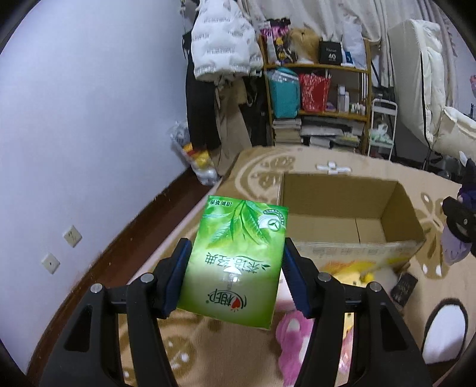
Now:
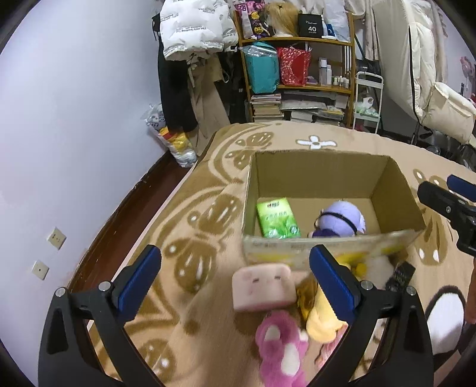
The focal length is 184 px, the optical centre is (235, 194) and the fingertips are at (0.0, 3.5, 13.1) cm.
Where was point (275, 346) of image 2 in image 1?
[296, 337]
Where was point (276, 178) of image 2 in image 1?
[300, 198]
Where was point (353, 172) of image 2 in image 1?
[365, 194]
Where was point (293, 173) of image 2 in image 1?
[314, 193]
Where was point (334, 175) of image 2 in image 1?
[349, 197]
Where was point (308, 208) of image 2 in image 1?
[326, 226]
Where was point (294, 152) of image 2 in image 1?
[317, 176]
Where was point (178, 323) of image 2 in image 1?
[201, 322]
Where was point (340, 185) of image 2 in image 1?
[354, 206]
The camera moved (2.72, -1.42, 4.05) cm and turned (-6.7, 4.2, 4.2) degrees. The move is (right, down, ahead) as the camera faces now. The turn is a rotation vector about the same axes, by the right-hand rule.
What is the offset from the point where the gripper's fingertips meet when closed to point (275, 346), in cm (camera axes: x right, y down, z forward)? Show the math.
Match in image 1: (296, 337)
Lens distortion: too large to triangulate
Depth: about 13.4 cm
Right of the camera: about 4.1 cm
Down from the camera: about 15.4 cm
Offset = (right, down, depth) - fingertips = (4.1, 15.4, 13.4) - (0.0, 3.5, 13.1) = (4.1, 11.9, 0.3) cm
Between the fingers? no
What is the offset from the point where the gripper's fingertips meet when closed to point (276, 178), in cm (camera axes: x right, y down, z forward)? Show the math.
Match in image 1: (300, 198)
Lens distortion: small
With the camera's turn undone = (300, 198) rotated by (6.7, -4.2, -4.2) degrees = (285, 172)
Parallax in x = 285 - 276 = 9 px, too small to triangulate
Depth: about 29.7 cm
Right of the camera: about 6.8 cm
Down from the camera: about -2.6 cm
Offset = (right, down, depth) - fingertips = (6.8, -2.6, 29.7) - (0.0, 3.5, 13.1) = (6.8, -6.1, 16.6) cm
Between the fingers? no
